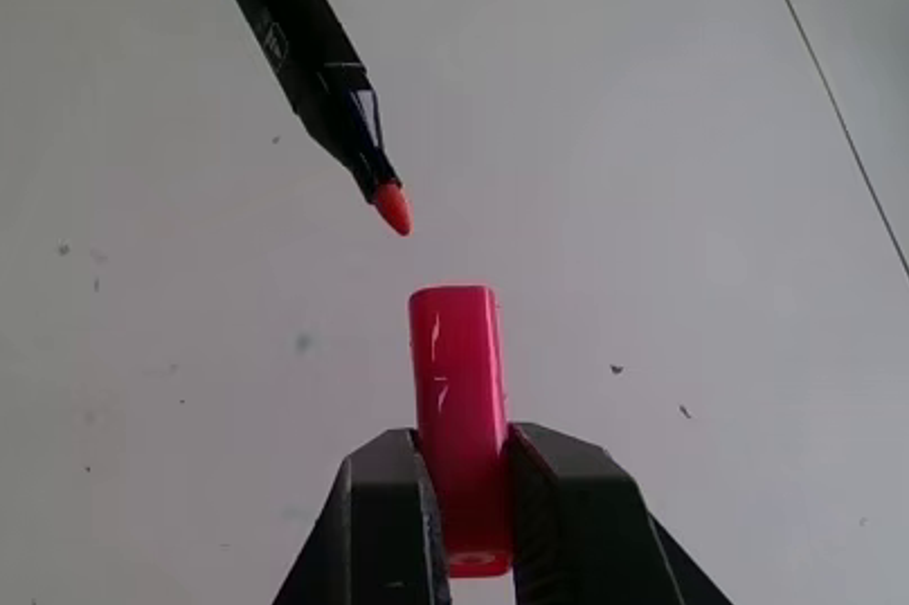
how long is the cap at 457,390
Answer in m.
Roughly 0.034 m at its longest.
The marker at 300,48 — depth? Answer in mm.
118 mm or so.
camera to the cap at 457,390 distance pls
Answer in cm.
Roughly 10.1 cm from the viewpoint.
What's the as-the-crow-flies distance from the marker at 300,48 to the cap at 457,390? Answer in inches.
Straight line: 2.1 in.
